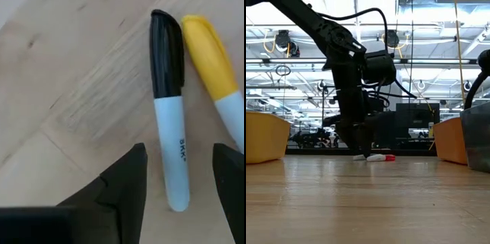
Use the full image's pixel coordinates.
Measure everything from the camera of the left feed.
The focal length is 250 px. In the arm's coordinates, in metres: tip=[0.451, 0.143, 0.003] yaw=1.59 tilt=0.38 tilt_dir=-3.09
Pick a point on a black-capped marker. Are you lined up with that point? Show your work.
Black-capped marker: pixel (169, 107)
Going straight down, the gripper lands at: (177, 152)
Offset right in the image ~ -0.005 m
Offset up in the image ~ 0.020 m
Image right, in the arm's axes = (cos(yaw), sin(yaw)) = (cos(1.59), sin(1.59)) = (-0.019, 1.000)
Image up, in the arm's axes = (-sin(yaw), cos(yaw)) = (-1.000, -0.019)
Move = offset right * image right + offset up * image up = -0.005 * (-0.019, 1.000) + 0.020 * (-1.000, -0.019) = (-0.020, -0.005) m
New position = tip + move = (0.451, 0.143) + (-0.020, -0.005) = (0.431, 0.138) m
Length of the move = sqrt((-0.020)**2 + (-0.005)**2) = 0.021 m
Lined up (within 0.02 m)? 0.021 >= 0.02, so no
